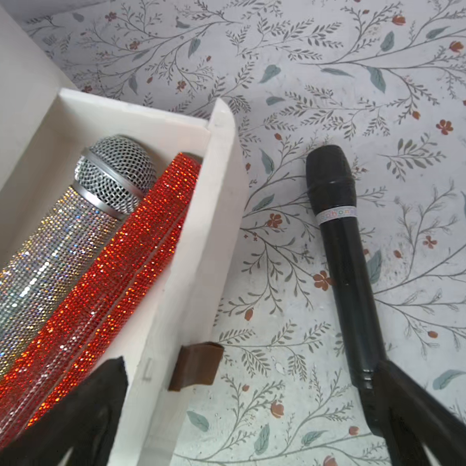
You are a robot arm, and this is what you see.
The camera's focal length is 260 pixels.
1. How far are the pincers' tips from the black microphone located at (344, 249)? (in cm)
16.6cm.
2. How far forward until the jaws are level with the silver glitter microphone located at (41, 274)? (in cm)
6.6cm.
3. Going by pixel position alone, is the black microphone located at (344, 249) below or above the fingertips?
Above.
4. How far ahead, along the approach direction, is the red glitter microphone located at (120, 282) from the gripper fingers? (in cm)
6.8cm.
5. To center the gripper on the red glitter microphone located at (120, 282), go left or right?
Left.
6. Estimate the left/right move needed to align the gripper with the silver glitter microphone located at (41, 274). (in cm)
12.8cm left.
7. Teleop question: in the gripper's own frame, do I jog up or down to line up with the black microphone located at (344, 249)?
Down.
